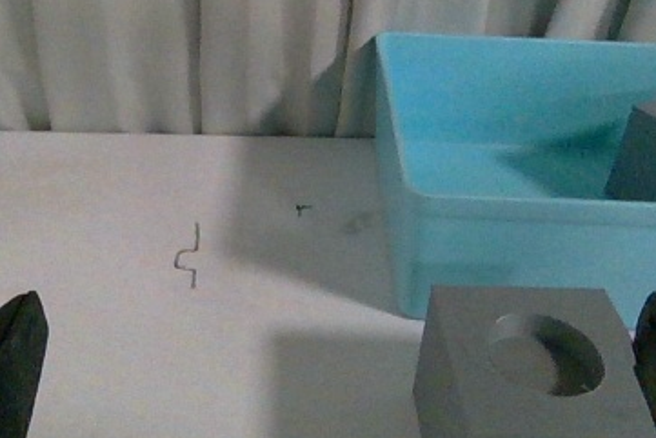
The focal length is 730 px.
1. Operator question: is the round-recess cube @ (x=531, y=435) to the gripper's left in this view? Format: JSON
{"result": false}
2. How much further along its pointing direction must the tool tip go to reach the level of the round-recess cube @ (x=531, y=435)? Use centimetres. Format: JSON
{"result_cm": 12.0}
